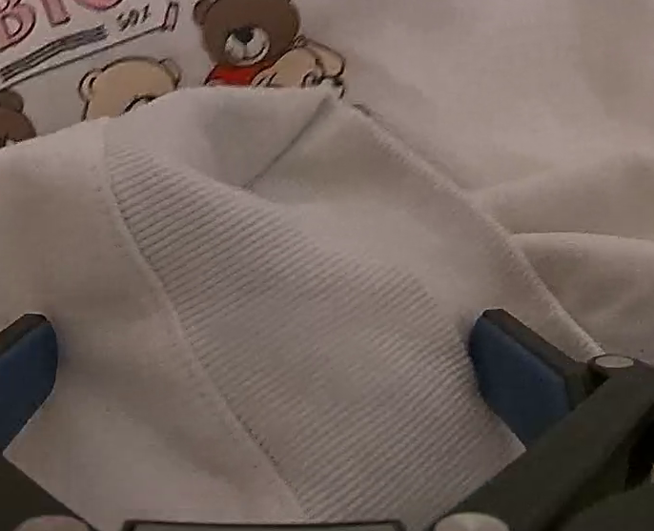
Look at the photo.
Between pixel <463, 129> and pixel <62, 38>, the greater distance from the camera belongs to pixel <463, 129>.
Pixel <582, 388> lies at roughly 102 millimeters from the camera.
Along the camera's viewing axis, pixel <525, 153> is 202 millimeters out.
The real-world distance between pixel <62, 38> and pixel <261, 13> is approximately 55 millimeters.
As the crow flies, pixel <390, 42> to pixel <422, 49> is 11 millimeters.
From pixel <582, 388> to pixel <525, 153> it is 114 millimeters.
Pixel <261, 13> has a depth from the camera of 185 millimeters.
